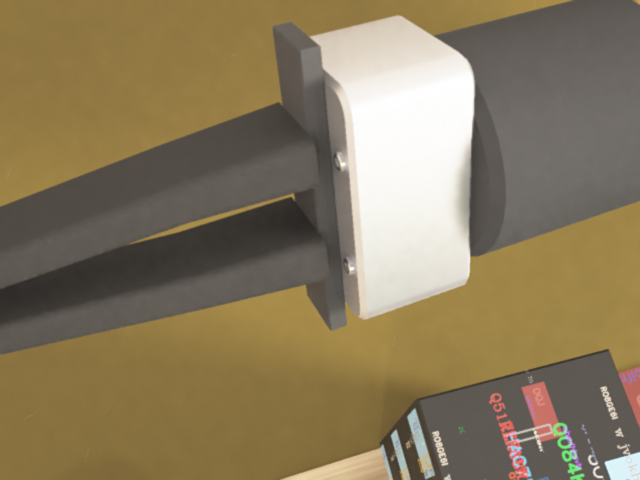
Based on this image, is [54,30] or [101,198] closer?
[101,198]

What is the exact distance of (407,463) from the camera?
0.977 feet

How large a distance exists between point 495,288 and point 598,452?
165mm

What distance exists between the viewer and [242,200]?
199 mm

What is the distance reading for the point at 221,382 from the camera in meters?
0.382

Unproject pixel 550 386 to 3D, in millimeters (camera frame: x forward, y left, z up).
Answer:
(249, -74, -47)

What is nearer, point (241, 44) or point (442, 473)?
point (442, 473)

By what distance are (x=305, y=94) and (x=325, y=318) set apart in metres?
0.077

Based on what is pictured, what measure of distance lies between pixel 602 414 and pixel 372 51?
0.445 ft

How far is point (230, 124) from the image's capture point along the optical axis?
0.212 m

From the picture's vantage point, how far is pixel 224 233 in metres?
0.224

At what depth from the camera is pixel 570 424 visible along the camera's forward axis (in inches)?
9.64

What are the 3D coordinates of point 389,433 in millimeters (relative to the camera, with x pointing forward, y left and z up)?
(328, -29, -82)

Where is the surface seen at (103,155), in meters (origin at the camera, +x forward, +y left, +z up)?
(0.424, 0.118, 0.046)

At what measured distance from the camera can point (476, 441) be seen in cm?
24.3

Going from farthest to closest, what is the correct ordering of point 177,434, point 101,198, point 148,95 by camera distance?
point 148,95, point 177,434, point 101,198

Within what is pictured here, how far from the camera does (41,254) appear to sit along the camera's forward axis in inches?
7.34

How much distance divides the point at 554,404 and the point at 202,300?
11.8cm

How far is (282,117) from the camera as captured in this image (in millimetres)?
210

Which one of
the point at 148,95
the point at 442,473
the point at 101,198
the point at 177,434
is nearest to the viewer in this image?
the point at 101,198

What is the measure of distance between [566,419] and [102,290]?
147mm

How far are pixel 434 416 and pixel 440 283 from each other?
0.148 ft

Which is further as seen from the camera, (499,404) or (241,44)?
(241,44)
